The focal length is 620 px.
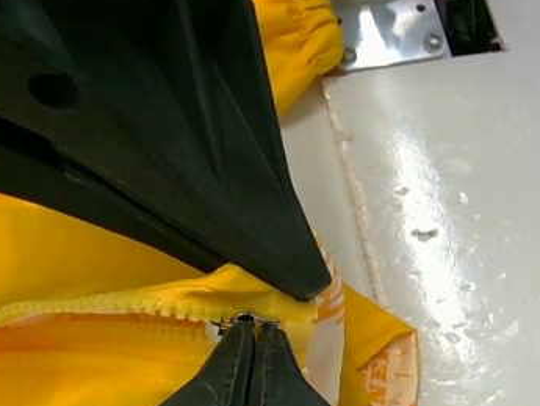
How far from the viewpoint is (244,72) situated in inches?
6.35

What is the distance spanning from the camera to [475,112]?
414 mm

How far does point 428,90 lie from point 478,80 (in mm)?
36

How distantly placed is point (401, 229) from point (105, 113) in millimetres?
289

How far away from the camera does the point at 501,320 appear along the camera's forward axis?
1.171 ft

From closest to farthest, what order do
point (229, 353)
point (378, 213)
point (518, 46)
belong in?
point (229, 353) < point (378, 213) < point (518, 46)

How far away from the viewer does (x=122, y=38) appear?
14.1cm

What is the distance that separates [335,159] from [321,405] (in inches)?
12.62

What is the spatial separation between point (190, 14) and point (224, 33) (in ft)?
0.045

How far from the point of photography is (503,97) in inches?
16.46

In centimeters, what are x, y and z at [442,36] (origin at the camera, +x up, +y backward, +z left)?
(11.4, -43.5, -12.0)

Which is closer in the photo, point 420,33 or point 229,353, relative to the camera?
point 229,353

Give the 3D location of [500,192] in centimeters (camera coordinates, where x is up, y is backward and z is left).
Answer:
(0.7, -39.1, -14.7)

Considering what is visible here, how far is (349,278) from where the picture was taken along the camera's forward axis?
374mm

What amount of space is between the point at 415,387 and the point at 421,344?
0.088ft

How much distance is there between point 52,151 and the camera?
13.0 cm

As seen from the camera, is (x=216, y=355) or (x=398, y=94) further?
(x=398, y=94)

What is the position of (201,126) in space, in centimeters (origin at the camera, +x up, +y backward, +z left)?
(1.7, -14.2, 1.6)

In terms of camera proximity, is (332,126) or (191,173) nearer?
(191,173)

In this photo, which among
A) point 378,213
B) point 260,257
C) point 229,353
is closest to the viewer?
point 229,353

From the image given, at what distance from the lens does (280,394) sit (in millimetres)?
98

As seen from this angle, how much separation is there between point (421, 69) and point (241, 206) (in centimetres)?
31.8

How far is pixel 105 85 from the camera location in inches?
5.07
